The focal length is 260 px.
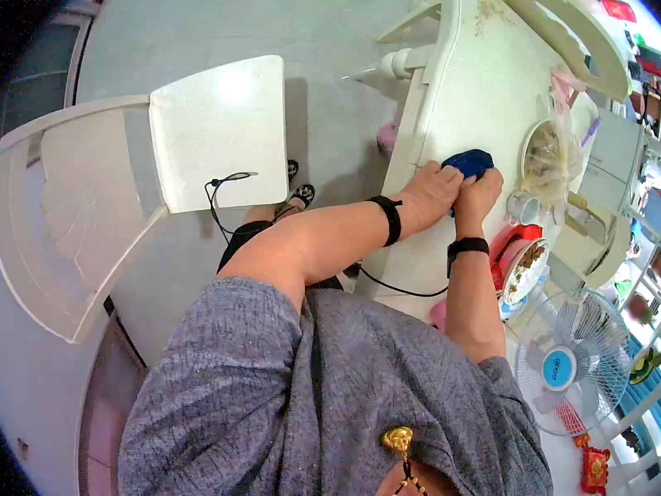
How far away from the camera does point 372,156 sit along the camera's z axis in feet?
3.727

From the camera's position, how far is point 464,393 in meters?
0.188

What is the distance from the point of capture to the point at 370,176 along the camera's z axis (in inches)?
45.59

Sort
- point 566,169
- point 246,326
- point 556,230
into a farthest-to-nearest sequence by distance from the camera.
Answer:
point 556,230
point 566,169
point 246,326

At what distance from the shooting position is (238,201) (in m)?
0.673

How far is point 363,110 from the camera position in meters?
1.027

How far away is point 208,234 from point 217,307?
120.9cm

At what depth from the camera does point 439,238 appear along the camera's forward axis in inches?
20.83

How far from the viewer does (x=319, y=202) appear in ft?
3.788

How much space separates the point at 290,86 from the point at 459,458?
1.146m

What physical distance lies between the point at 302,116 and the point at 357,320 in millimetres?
967

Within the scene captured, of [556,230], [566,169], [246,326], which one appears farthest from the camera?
[556,230]

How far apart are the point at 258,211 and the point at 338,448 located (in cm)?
91.1

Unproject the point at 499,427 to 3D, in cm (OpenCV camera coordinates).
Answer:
(15.5, 16.6, 15.3)

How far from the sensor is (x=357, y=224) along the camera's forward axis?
0.301 m

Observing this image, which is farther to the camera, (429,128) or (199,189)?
(199,189)

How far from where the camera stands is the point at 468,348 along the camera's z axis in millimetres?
289

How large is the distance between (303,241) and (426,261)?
36.9 cm

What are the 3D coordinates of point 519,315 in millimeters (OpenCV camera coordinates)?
(635, 219, 665)

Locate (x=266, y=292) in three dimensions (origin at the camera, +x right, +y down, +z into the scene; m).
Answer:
(-0.050, 0.033, 0.189)

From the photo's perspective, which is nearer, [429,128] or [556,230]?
[429,128]

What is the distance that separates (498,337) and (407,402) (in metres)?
0.230
